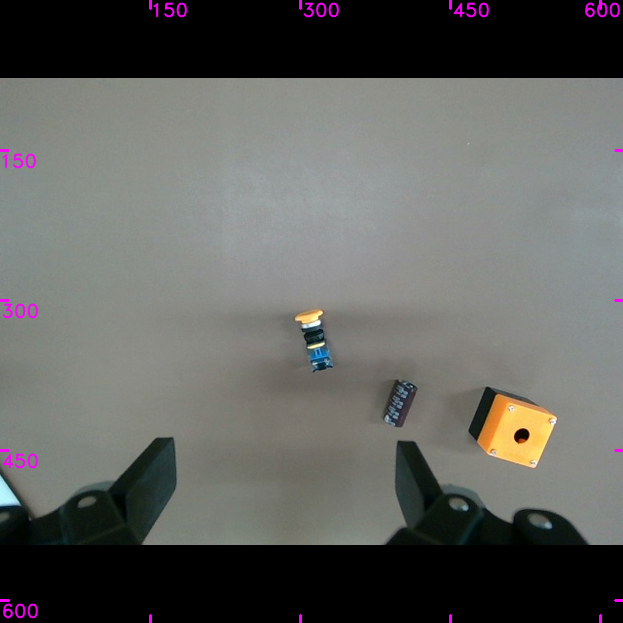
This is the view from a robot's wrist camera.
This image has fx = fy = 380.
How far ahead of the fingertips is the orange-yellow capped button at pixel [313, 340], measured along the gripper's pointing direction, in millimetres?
342
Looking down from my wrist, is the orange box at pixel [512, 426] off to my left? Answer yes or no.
No
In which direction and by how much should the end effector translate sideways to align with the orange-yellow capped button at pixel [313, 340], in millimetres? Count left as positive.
-14
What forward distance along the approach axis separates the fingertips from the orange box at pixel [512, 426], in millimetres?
314
